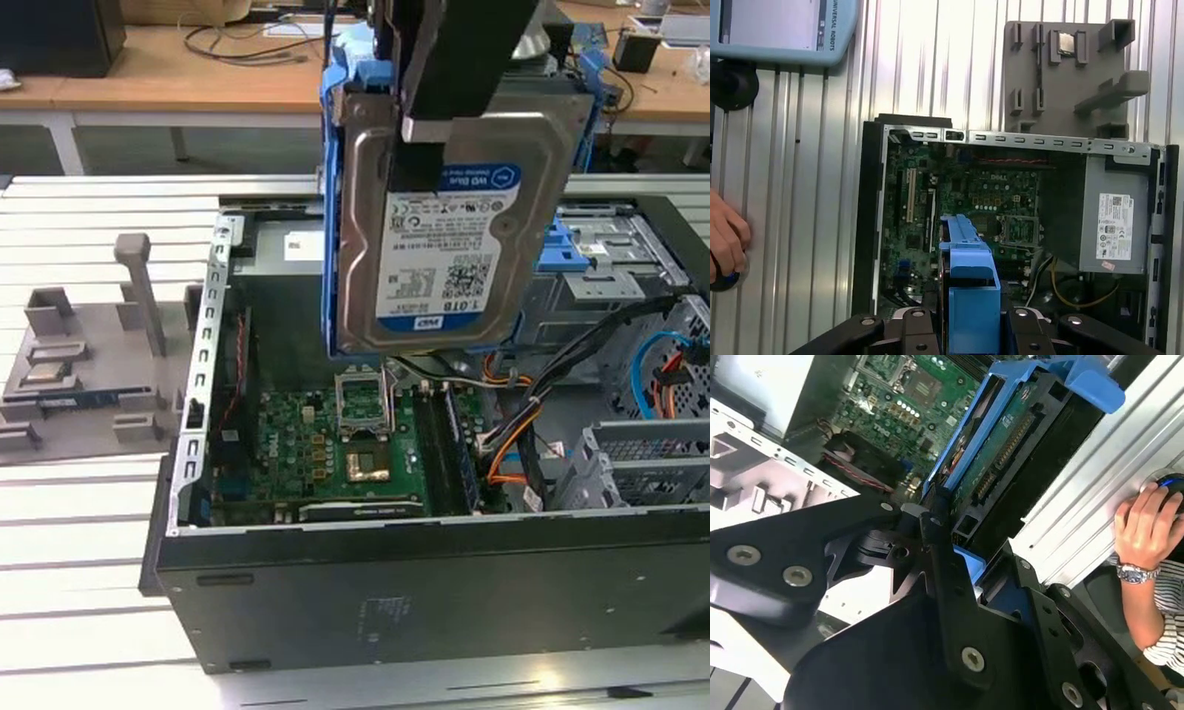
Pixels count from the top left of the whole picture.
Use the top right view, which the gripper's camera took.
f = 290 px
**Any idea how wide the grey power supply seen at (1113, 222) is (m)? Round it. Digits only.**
0.15

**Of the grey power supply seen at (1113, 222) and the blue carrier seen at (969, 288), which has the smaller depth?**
blue carrier

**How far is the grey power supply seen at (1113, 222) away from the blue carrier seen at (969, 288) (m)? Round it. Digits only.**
0.29

